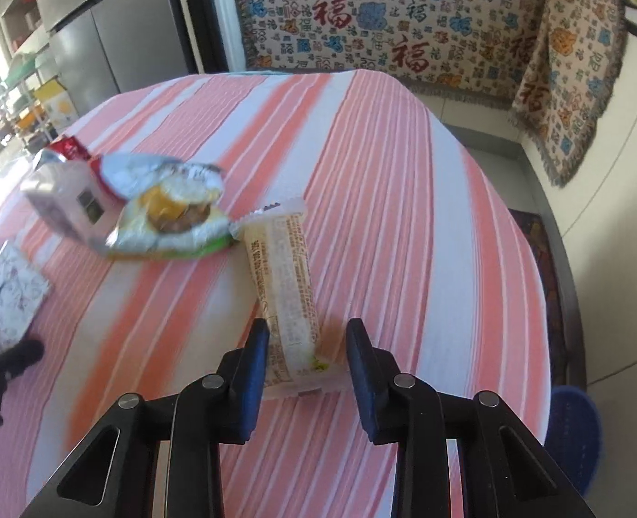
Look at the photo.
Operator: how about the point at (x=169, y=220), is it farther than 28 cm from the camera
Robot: Nope
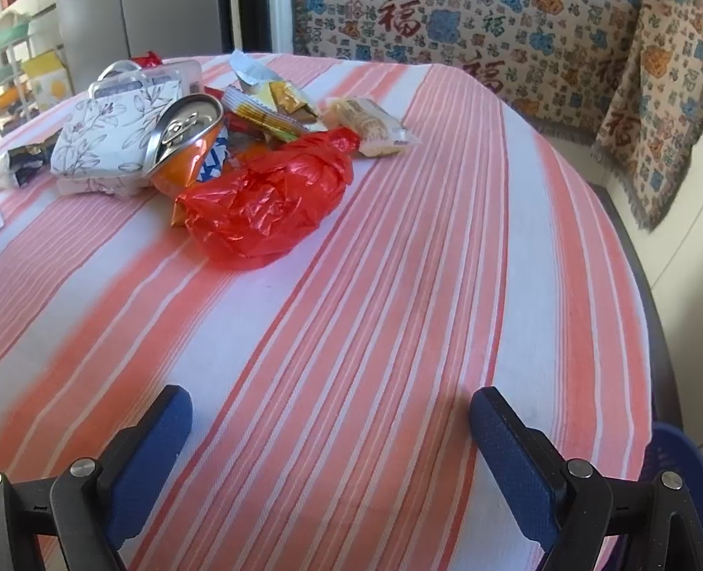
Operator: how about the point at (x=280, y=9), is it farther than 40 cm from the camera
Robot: Yep
